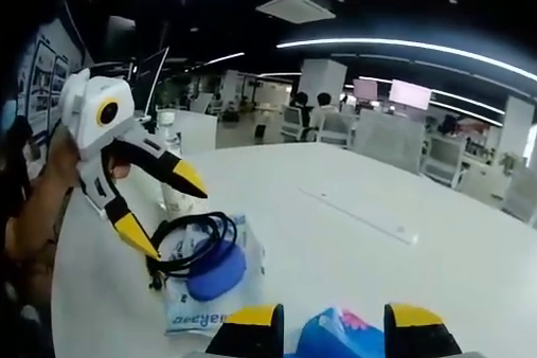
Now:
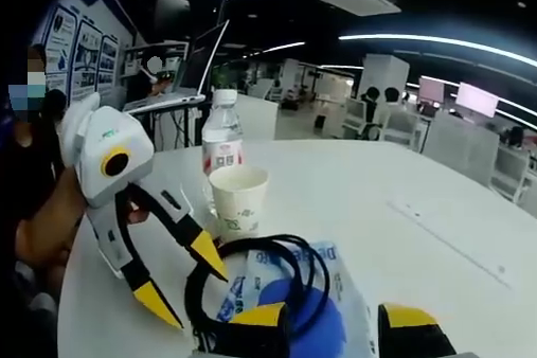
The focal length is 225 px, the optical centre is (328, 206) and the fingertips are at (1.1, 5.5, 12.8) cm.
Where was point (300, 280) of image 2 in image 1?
[218, 236]
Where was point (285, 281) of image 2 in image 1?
[207, 239]
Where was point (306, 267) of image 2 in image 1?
[222, 228]
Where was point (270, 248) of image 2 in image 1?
[202, 221]
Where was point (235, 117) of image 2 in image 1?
[176, 133]
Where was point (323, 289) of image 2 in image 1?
[233, 241]
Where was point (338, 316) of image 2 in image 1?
[242, 257]
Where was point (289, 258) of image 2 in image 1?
[212, 225]
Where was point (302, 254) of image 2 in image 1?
[222, 222]
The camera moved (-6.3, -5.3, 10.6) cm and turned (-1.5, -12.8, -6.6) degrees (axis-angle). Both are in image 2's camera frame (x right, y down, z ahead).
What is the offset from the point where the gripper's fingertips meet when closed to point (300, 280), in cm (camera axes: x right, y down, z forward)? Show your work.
Match in image 1: (218, 236)
Lens distortion: significant, but it mostly cancels in the depth
Without the rotation = (218, 236) rotated by (1.5, 12.8, 6.6) degrees = (273, 219)
Shift in y = 219 - 280 = -61 px
Pixels from centre = 219 - 206 = 13 px
Depth = (focal length * move down - pixels from centre * move ahead) / shift = (225 * (-5.3) - 13 * 10.6) / (-61) = (-1192.5 - 137.8) / (-61) = -1330.3 / (-61) = 21.8 cm
Right of the camera ~ -2.8 cm
Down from the camera ~ 7.4 cm
Offset = (right, down, depth) - fingertips = (-2.8, 7.4, 21.8) - (1.1, 5.5, 12.8) = (-3.9, 1.9, 9.0) cm
Between the fingers? no
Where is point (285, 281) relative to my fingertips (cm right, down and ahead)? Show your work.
Match in image 1: (207, 239)
Lens distortion: significant, but it mostly cancels in the depth
Without the rotation = (207, 239) rotated by (1.5, 12.8, 6.6) degrees = (264, 220)
Shift in y = 220 - 281 = -61 px
Pixels from centre = 220 - 206 = 14 px
Depth = (focal length * move down - pixels from centre * move ahead) / shift = (225 * (-5.3) - 14 * 10.6) / (-61) = (-1192.5 - 148.4) / (-61) = -1340.9 / (-61) = 22.0 cm
Right of the camera ~ -4.5 cm
Down from the camera ~ 7.8 cm
Offset = (right, down, depth) - fingertips = (-4.5, 7.8, 22.0) - (1.1, 5.5, 12.8) = (-5.6, 2.3, 9.2) cm
Between the fingers? no
